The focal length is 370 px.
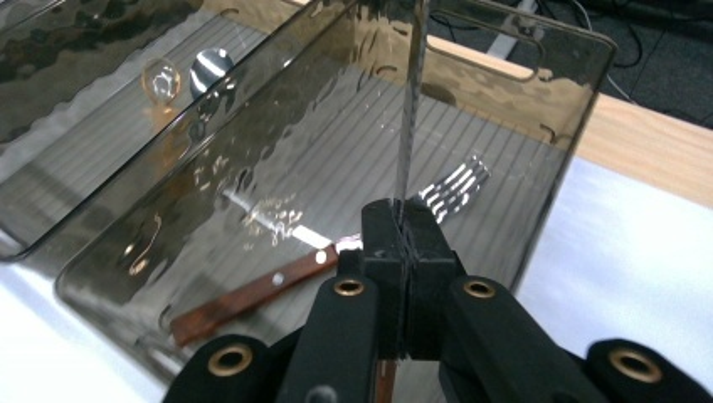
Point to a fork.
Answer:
(337, 252)

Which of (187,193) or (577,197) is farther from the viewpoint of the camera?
(577,197)

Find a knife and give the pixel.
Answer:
[409,109]

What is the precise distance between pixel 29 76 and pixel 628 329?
41.9cm

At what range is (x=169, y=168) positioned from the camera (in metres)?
0.17

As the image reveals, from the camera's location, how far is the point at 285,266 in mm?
210

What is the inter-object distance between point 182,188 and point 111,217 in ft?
0.11

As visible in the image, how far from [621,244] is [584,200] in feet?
0.11

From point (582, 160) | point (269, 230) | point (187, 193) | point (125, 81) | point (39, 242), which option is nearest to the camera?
point (39, 242)

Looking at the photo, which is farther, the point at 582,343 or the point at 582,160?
the point at 582,160

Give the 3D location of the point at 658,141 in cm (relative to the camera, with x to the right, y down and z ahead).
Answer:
(22.0, -4.4, 26.4)

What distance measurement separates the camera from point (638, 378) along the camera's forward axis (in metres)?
0.05

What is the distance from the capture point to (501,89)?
264mm

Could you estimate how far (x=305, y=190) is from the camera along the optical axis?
0.800 ft

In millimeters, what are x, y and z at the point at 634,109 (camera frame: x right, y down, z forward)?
(216, -71, 281)

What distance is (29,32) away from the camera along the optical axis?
0.826ft

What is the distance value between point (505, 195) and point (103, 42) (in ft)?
1.07

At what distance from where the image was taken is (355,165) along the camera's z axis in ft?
0.83

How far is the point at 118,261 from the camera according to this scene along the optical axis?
16.5cm
